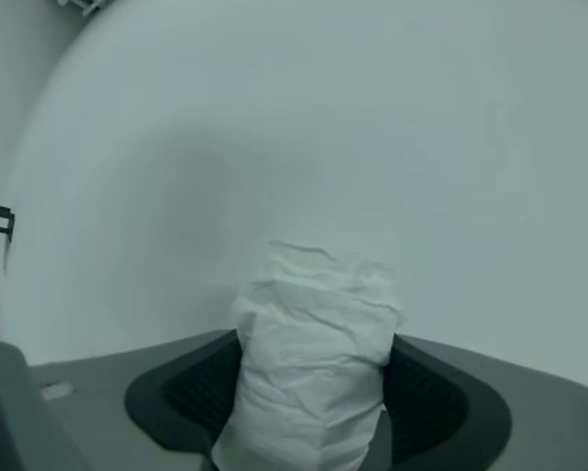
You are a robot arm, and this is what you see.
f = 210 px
- viewer distance to the point at x=170, y=217: 19.3 centimeters
- camera distance difference the point at x=161, y=122 vs the point at x=451, y=96: 5.6 centimeters
- more distant: the point at x=460, y=132 or the point at x=134, y=328: The point at x=134, y=328
- the point at x=414, y=301 camera depth: 14.1 centimeters
- camera depth of the point at x=430, y=330: 13.6 centimeters
- 3D dist the point at x=414, y=301 to the point at x=170, y=217: 22.2 centimeters
